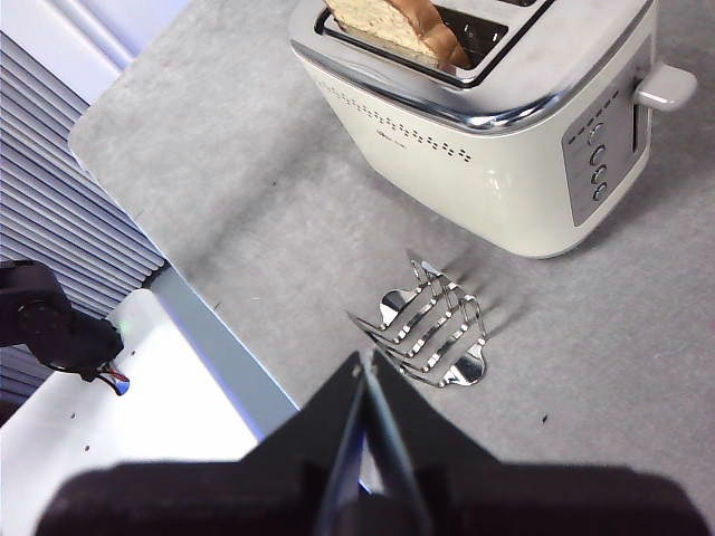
Point [358, 459] nearer to the lens than point [82, 287]?
Yes
Give me the range from the camera to point [126, 370]. (in metres) Tell me briefly.
0.556 m from the camera.
How do point [435, 428] and point [612, 220] compare, which is closer to the camera? Tell me briefly.
Point [435, 428].
Estimate the camera's range to point [660, 439]. (in metres) Answer in a sentence.
It's 0.330 m away.
